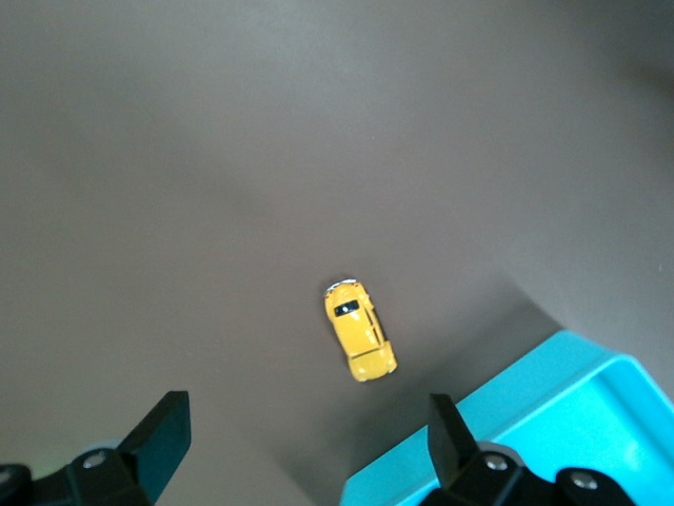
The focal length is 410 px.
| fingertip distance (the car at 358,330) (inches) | 9.5 |
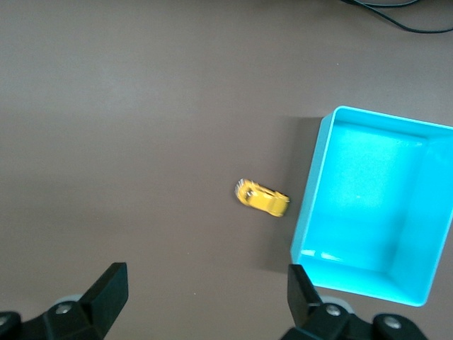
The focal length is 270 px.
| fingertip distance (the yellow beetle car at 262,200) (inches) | 15.9 |
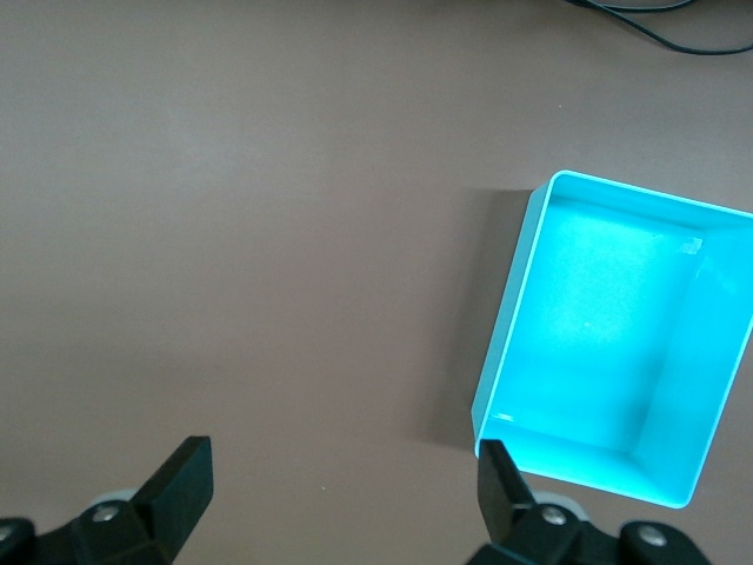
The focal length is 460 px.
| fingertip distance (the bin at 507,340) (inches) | 13.6 |
